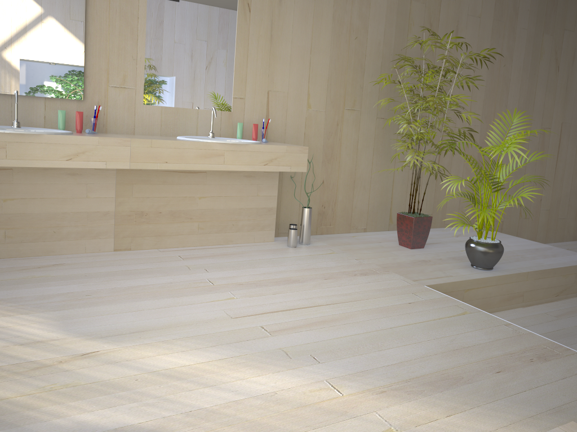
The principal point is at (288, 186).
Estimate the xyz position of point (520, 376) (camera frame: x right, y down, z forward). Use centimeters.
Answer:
(91, 75, 196)

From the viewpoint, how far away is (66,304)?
236 cm

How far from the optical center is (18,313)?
2.21 meters

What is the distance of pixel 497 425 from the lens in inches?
63.5

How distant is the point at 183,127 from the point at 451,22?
109 inches

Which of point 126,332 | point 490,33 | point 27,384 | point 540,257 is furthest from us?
point 490,33

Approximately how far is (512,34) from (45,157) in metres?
4.57

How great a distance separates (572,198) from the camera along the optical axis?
239 inches

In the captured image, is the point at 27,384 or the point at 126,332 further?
the point at 126,332

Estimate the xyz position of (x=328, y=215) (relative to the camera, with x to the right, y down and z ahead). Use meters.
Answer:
(0.34, 0.25, 4.29)

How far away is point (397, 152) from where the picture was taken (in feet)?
15.0

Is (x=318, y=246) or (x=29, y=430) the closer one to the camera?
(x=29, y=430)

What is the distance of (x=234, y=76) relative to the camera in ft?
12.1

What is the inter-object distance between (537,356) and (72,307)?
2.09 meters

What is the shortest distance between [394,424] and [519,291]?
236cm

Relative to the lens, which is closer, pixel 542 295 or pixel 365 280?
pixel 365 280

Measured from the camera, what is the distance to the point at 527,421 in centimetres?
165

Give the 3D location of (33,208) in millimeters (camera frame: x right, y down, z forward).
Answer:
(-1548, 139, 3028)

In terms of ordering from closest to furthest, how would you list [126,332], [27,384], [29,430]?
[29,430], [27,384], [126,332]

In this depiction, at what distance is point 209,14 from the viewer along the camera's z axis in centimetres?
354

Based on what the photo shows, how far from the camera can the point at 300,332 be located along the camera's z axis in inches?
87.7

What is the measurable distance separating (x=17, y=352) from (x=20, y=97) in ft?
5.77

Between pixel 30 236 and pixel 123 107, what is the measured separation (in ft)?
3.29
